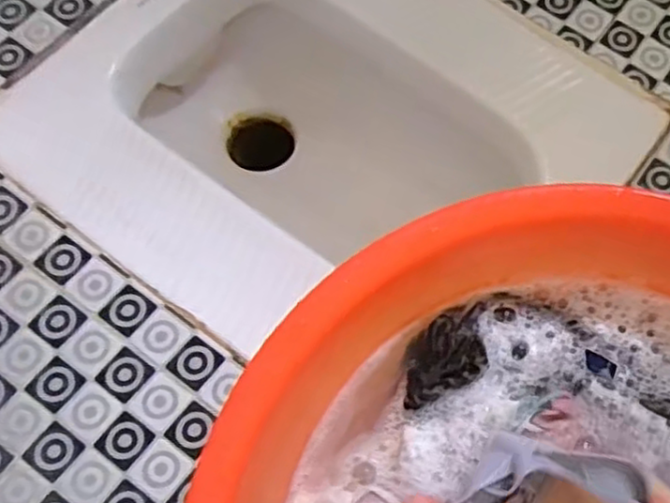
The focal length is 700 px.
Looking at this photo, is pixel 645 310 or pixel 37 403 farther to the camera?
pixel 37 403

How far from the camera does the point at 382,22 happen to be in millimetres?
701

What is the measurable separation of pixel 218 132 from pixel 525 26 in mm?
355

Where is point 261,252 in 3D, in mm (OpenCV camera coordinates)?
(-53, 2, 597)

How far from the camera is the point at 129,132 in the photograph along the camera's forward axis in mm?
667

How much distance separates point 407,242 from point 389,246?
0.011 m

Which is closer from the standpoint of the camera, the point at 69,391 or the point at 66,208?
the point at 69,391

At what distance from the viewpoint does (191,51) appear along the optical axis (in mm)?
754

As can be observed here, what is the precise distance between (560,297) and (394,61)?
1.211ft

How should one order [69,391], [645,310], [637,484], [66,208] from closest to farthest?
[637,484] < [645,310] < [69,391] < [66,208]

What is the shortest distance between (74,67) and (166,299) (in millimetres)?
255

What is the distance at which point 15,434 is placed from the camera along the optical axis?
1.882ft

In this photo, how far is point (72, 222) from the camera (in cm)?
63.4

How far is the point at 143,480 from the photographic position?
0.544m

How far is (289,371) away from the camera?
422mm

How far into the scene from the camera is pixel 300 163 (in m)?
0.830

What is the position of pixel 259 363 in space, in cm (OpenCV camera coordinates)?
(-4.0, 6.6, 41.9)

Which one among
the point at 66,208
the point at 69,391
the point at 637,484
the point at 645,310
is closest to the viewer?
the point at 637,484

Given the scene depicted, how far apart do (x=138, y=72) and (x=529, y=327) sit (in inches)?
17.60

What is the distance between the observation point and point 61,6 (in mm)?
732

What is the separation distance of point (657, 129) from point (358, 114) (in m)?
0.339

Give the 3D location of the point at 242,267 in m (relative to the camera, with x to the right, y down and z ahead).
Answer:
(-0.068, 0.015, 0.594)
